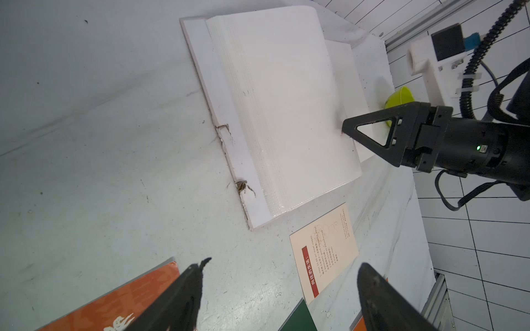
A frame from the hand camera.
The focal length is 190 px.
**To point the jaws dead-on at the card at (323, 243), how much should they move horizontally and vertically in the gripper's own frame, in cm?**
It's 8 centimetres right and 15 centimetres down in the gripper's frame.

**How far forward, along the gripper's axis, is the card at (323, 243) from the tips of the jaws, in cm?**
Roughly 15 centimetres ahead of the tips.

